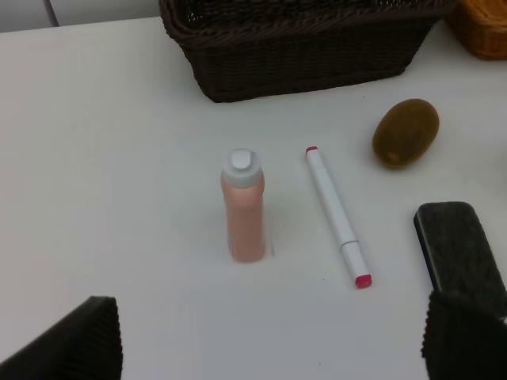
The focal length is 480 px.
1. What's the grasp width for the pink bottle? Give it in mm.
30 mm
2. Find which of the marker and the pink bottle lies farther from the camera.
the marker
